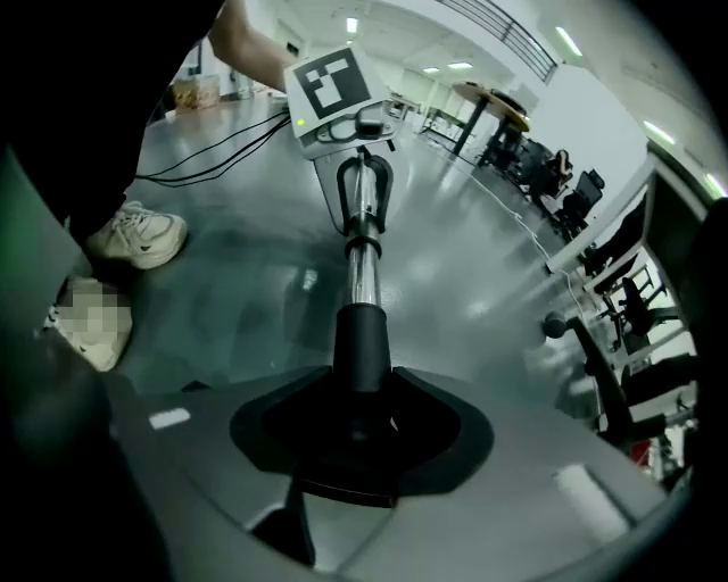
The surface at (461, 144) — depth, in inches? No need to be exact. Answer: 56 inches
